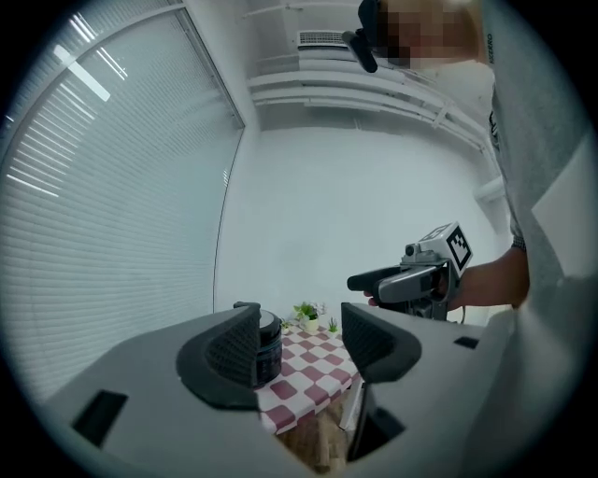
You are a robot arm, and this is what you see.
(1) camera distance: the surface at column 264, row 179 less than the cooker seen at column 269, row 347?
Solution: nope
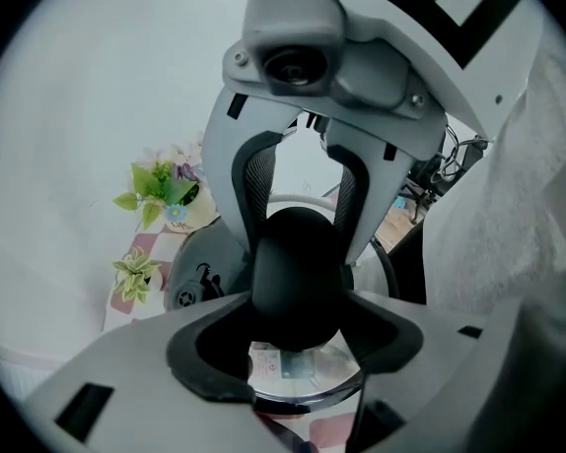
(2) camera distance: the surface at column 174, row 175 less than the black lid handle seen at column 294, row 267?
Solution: nope
